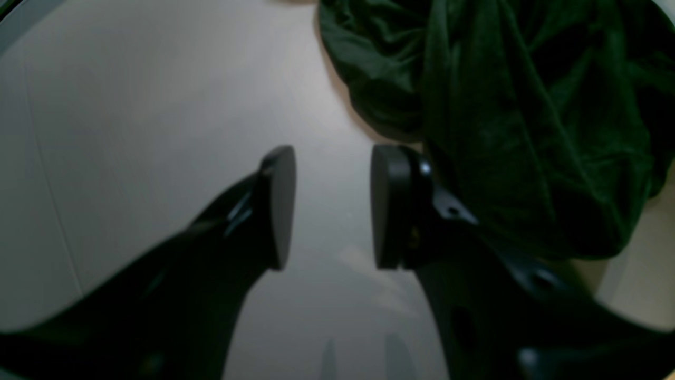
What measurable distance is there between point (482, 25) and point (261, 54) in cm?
18.1

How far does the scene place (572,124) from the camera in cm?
20.0

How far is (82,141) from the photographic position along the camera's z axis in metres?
0.239

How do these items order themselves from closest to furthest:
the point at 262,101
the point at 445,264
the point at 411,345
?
the point at 445,264 < the point at 411,345 < the point at 262,101

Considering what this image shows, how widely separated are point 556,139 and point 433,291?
0.147 meters

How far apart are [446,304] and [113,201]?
9.68 inches

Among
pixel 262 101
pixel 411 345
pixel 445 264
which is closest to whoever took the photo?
pixel 445 264

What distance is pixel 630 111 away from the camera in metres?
0.188

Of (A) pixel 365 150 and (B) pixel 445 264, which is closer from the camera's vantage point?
(B) pixel 445 264

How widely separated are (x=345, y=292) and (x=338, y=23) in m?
0.220

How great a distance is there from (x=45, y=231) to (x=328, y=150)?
0.221 meters

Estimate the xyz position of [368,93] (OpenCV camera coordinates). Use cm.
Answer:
(2.0, -7.7, 22.2)

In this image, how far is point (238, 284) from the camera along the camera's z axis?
0.260 feet

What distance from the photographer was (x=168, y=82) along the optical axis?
0.255 m

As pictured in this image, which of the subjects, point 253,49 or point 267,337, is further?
point 253,49

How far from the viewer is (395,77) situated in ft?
0.694

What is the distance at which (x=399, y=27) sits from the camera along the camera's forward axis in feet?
0.745

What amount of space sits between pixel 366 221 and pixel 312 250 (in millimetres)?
41

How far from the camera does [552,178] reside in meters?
0.170

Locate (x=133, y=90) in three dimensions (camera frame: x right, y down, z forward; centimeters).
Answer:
(-18.8, -9.2, 25.5)

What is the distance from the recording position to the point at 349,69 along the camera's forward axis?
0.747 ft

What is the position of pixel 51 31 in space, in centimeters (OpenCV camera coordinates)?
(-31.0, -17.2, 29.7)
